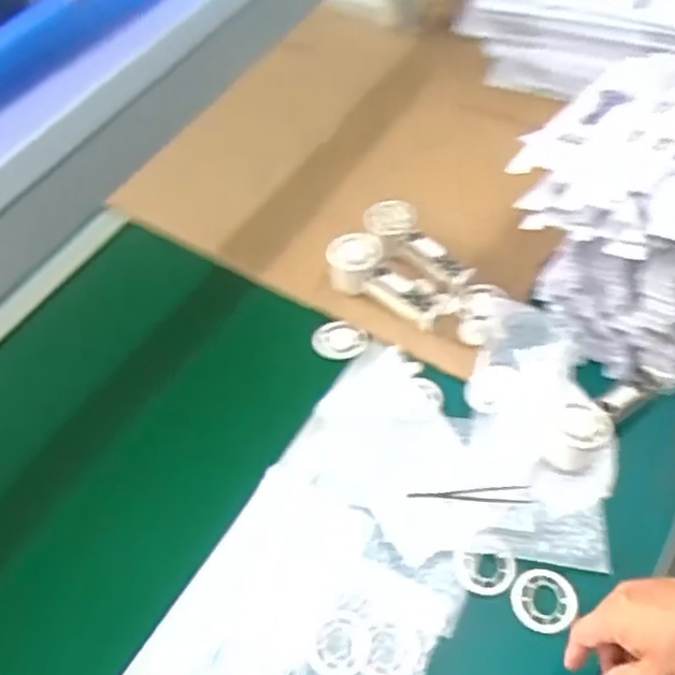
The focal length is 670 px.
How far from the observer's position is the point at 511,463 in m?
0.701

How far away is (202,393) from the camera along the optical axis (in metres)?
0.915

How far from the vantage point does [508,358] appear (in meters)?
0.761

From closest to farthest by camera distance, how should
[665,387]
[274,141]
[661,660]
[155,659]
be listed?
[661,660] → [155,659] → [665,387] → [274,141]

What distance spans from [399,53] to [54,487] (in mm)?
790

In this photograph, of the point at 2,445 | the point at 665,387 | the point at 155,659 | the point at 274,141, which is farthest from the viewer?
the point at 274,141

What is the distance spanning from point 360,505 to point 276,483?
0.090m

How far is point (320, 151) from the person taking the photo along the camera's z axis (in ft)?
3.397

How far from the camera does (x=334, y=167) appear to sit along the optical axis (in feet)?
3.475

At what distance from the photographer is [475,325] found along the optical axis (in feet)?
2.615

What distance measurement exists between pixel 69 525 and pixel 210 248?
0.448 meters

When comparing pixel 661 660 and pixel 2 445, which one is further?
pixel 2 445

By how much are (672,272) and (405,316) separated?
0.288 meters

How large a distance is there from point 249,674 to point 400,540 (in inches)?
7.38

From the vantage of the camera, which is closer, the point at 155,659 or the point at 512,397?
the point at 155,659

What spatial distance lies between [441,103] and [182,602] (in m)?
0.791

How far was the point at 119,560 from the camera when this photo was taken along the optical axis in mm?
910

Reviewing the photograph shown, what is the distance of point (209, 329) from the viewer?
0.875 m

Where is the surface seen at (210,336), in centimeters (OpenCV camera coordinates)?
(-16.7, -0.1, 88.0)

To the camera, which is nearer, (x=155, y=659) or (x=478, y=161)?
(x=155, y=659)

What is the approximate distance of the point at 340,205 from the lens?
1091 millimetres

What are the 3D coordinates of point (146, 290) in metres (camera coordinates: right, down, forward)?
(-0.246, -0.060, 0.867)

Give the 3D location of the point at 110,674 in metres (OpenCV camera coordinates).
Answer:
(-0.294, 0.436, 0.866)
